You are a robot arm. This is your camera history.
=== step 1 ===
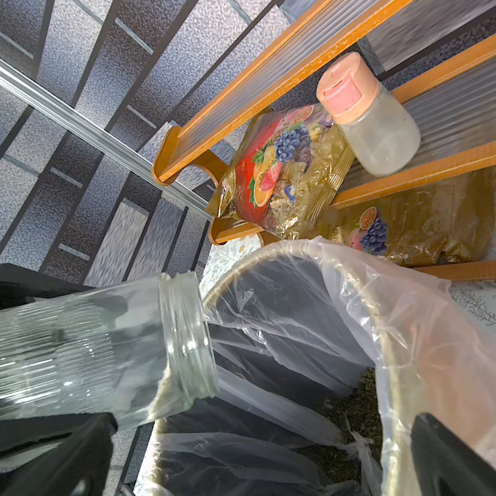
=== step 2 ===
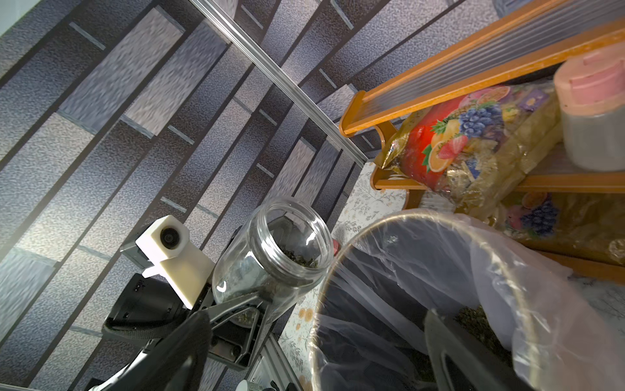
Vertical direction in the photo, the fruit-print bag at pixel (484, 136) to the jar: down.
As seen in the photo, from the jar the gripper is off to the right.
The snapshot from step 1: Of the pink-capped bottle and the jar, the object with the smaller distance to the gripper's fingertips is the jar.
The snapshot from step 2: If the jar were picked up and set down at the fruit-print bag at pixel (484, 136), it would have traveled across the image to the right.
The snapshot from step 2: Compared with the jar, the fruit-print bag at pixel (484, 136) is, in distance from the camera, farther.
